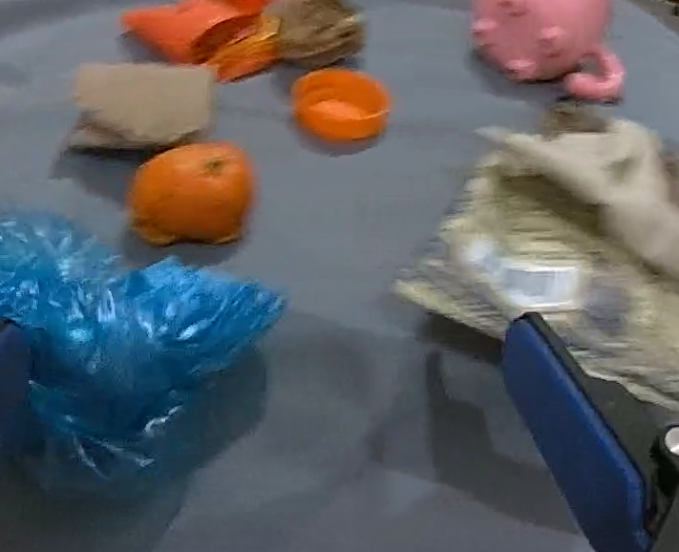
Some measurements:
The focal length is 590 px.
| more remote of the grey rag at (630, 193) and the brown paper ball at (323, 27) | brown paper ball |
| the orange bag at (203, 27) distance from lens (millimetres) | 243 |
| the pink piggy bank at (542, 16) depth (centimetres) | 27.3 |
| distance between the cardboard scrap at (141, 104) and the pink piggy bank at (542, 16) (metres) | 0.208 |
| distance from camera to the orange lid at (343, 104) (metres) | 0.255 |
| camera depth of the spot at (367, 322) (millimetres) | 180 |
